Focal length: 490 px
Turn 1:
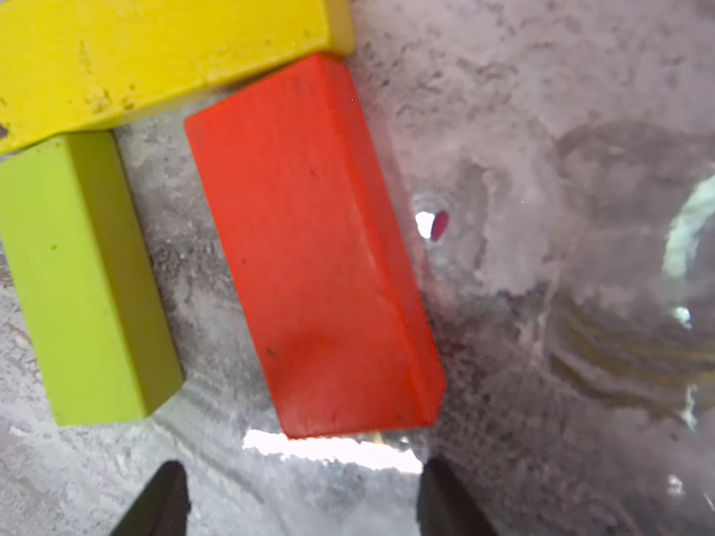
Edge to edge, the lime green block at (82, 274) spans 1.3 inches.
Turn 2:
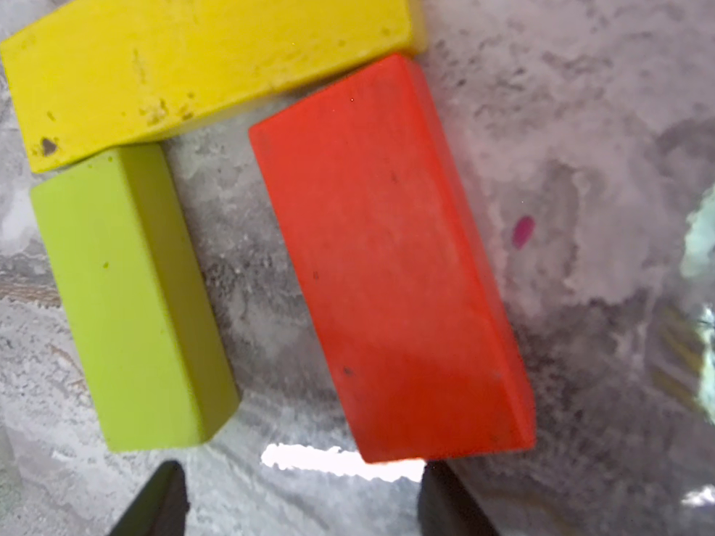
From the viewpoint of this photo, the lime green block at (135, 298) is 4.1 inches away.
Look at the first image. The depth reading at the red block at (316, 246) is 3.3 inches.
